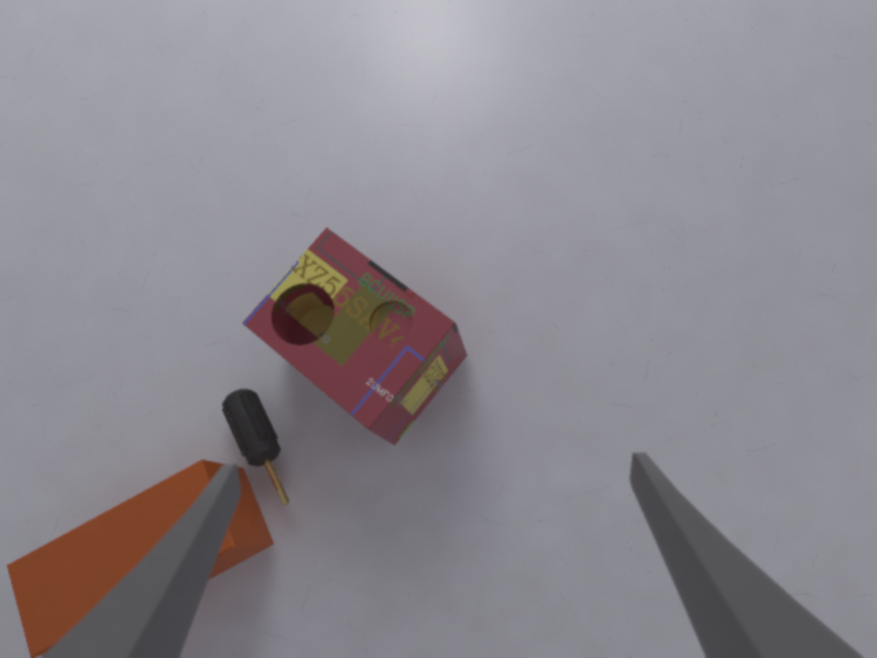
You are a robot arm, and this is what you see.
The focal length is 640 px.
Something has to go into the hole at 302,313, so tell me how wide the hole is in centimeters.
3.8
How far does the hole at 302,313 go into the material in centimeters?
4.1
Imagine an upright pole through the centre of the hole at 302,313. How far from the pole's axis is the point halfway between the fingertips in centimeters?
14.7
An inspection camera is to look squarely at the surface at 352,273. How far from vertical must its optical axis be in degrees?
0
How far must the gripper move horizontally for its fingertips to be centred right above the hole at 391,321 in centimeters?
11.0
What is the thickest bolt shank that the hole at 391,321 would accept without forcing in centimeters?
2.5
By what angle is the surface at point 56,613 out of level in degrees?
0
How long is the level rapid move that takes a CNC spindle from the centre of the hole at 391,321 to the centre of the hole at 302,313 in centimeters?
5.3
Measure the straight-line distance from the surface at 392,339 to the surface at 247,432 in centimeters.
12.1
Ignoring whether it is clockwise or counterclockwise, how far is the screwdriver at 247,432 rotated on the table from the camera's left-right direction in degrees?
61
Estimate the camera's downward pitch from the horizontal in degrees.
72
